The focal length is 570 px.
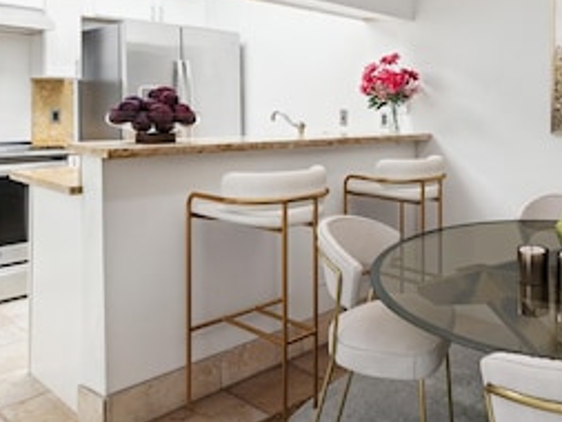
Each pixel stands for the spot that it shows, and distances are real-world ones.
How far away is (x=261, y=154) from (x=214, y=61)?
2.32 meters

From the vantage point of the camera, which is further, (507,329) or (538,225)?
(538,225)

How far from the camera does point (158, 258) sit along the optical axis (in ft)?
8.83

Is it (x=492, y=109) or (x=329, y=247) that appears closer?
(x=329, y=247)

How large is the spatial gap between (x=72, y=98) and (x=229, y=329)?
3090 millimetres

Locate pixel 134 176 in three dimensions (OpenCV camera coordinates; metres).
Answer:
(-0.58, -0.17, 2.56)

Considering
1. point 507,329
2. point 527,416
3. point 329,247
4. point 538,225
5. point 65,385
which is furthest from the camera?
point 65,385

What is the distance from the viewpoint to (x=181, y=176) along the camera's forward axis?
8.86ft

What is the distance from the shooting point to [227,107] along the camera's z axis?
200 inches

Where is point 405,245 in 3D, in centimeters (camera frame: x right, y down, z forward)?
(49, 12, 219)

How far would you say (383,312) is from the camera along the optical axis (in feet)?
6.80

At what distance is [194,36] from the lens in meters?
4.85

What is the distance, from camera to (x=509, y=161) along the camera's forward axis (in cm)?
327

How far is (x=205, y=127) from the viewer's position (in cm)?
494

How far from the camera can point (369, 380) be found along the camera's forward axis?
9.37 ft

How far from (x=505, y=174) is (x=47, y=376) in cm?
259

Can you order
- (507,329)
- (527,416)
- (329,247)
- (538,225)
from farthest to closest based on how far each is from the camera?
1. (538,225)
2. (329,247)
3. (507,329)
4. (527,416)

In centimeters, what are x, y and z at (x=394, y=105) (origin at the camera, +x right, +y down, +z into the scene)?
(74, -69, 353)

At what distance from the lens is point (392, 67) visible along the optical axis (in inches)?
138

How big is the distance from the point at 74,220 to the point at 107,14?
284cm

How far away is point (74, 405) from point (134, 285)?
60 cm

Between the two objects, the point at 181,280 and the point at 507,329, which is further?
the point at 181,280

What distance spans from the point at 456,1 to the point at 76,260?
8.50 ft
